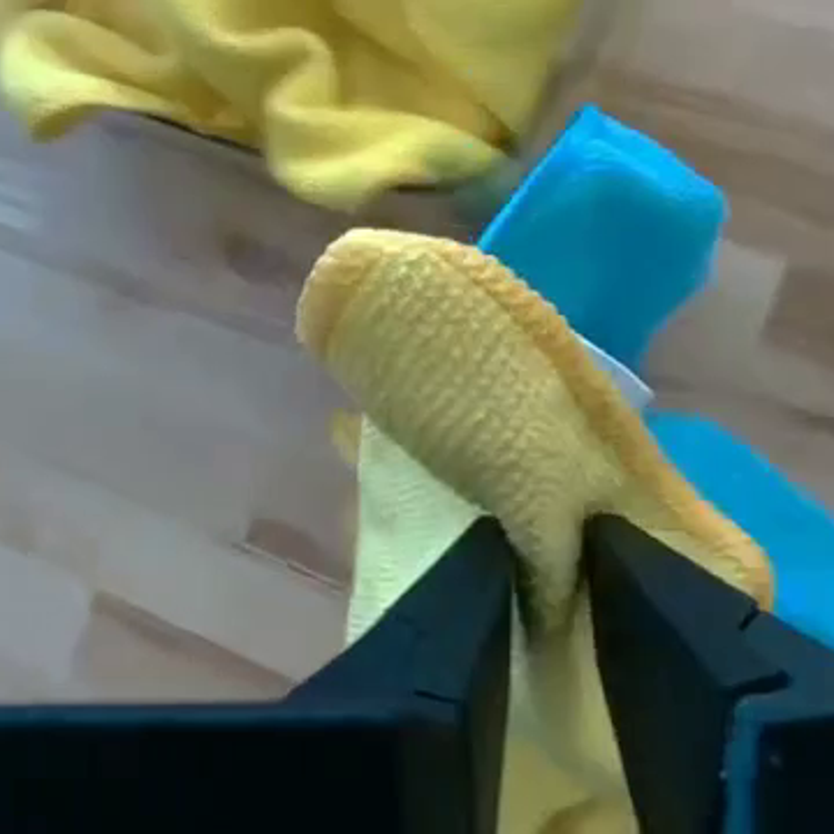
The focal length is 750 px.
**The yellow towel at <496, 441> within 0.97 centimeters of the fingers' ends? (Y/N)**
N.

